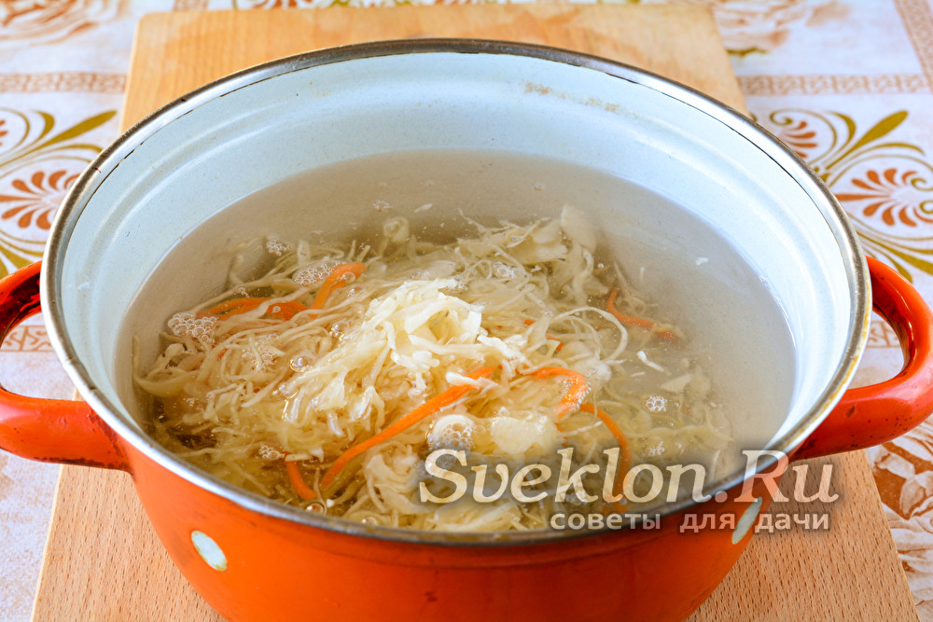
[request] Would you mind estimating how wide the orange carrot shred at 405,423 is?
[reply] 3 mm.
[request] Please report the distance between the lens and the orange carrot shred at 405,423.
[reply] 373 mm.
